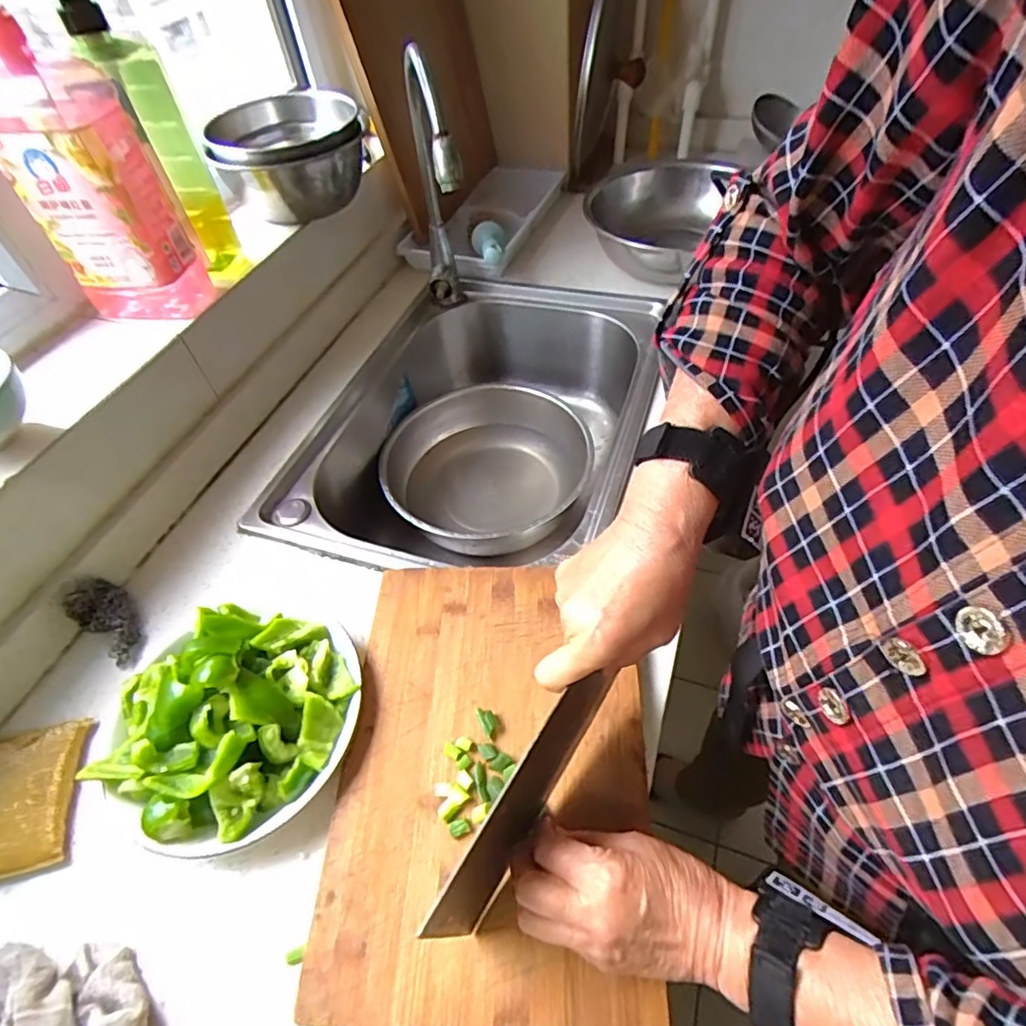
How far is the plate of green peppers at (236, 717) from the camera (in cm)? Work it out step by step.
Edges: (127, 831), (336, 622)
True span ≈ 22.4 cm
Span in pixels = √((336 - 127)² + (831 - 622)²) = 296 px
Focal length ≈ 570 px
Depth = focal length · true span / span in pixels = 570 · 22.4 / 296 = 43.1 cm
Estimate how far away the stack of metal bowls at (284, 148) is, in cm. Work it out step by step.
Edges: (204, 150), (363, 150)
True span ≈ 20.9 cm
Span in pixels = 363 - 204 = 159 px
Depth = focal length · true span / span in pixels = 570 · 20.9 / 159 = 74.9 cm
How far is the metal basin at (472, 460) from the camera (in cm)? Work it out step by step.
Edges: (377, 467), (593, 467)
True span ≈ 30.6 cm
Span in pixels = 593 - 377 = 216 px
Depth = focal length · true span / span in pixels = 570 · 30.6 / 216 = 80.8 cm
